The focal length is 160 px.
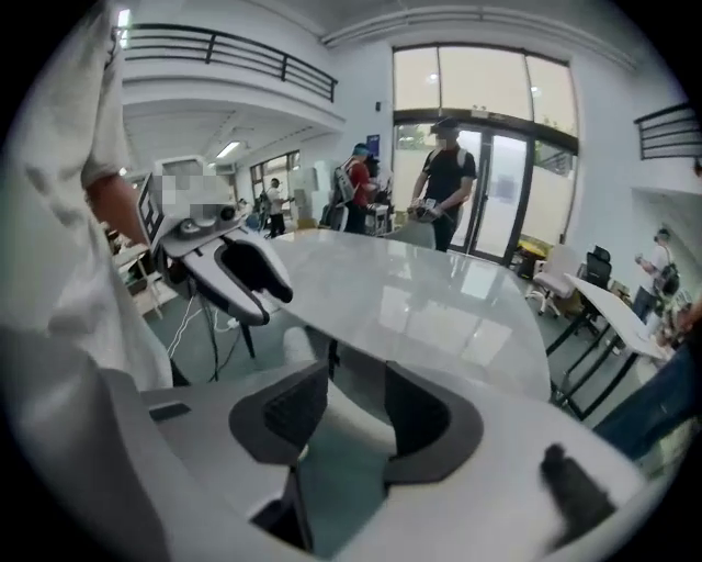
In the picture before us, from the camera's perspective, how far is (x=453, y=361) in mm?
258

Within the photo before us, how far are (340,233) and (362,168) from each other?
1.253 meters

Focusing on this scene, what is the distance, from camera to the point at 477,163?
2.121 metres

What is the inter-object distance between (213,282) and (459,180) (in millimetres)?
1586

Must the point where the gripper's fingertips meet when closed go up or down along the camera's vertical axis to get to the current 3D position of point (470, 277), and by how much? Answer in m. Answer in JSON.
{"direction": "up", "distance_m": 0.068}

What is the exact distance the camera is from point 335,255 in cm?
69.9

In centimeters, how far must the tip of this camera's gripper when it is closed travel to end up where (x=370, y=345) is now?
21.0

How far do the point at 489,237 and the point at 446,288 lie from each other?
321.0cm

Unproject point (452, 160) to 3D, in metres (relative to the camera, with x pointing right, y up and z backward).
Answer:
(0.790, 0.967, -1.041)

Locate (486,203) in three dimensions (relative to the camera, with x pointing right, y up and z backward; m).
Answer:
(2.396, 1.404, -2.363)

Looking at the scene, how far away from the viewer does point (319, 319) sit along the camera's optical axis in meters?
0.363

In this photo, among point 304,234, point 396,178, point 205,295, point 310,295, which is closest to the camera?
point 205,295

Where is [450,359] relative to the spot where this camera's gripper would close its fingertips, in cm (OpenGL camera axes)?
(18.4, -9.1, -15.6)

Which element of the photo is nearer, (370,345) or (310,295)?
(370,345)

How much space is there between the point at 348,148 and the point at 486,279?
3755mm

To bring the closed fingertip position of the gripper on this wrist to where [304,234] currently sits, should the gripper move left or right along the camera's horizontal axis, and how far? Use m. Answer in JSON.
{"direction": "left", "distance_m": 0.310}

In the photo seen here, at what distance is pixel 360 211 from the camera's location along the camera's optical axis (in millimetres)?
2030

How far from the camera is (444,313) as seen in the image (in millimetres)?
378

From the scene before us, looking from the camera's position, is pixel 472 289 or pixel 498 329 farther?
pixel 472 289

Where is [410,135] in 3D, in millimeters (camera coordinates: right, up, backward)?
(1086, 2788, -2472)

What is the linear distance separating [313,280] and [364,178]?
177.2 centimetres

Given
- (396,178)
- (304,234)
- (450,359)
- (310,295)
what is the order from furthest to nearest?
(396,178), (304,234), (310,295), (450,359)

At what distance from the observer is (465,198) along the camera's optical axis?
1107 millimetres

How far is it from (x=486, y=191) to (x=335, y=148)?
10.459 feet

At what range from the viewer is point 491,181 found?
7.053 ft

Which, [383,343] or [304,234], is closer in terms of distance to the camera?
[383,343]

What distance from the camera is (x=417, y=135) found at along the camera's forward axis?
2.418m
